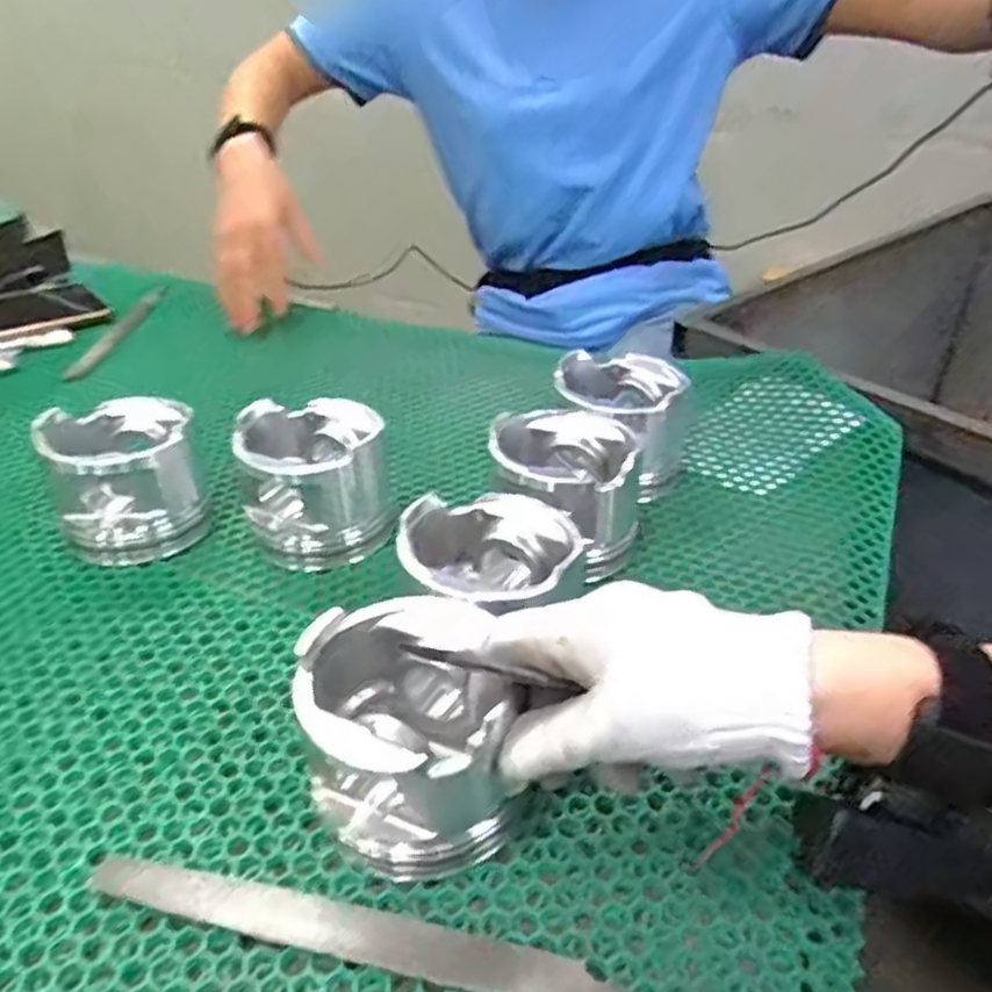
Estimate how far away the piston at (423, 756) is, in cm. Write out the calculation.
Edges: (412, 595), (411, 882)
Actual size ~ 12.3 cm
Size in pixels = sqrt((412 - 411)**2 + (882 - 595)**2) = 287 px
Focal length ~ 830 px
Depth = focal length * actual size / size in pixels = 830 * 12.3 / 287 = 35.6 cm
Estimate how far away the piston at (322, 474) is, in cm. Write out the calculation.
Edges: (317, 398), (316, 570)
Actual size ~ 11.3 cm
Size in pixels = sqrt((317 - 316)**2 + (570 - 398)**2) = 172 px
Depth = focal length * actual size / size in pixels = 830 * 11.3 / 172 = 54.5 cm
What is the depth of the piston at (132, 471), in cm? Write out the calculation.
Edges: (47, 478), (204, 480)
Actual size ~ 10.3 cm
Size in pixels = sqrt((204 - 47)**2 + (480 - 478)**2) = 157 px
Depth = focal length * actual size / size in pixels = 830 * 10.3 / 157 = 54.5 cm
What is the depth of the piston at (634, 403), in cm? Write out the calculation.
Edges: (640, 354), (640, 503)
Actual size ~ 10.9 cm
Size in pixels = 503 - 354 = 149 px
Depth = focal length * actual size / size in pixels = 830 * 10.9 / 149 = 60.7 cm
